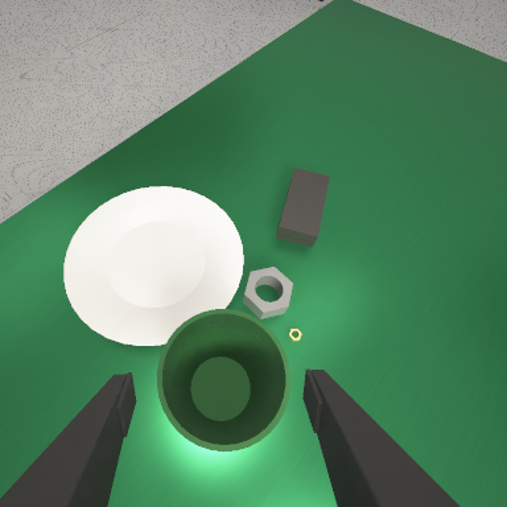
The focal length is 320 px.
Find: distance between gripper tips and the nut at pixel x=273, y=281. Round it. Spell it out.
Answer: Sixteen centimetres.
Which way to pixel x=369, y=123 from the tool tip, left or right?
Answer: Right.
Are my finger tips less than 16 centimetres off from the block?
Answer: No.
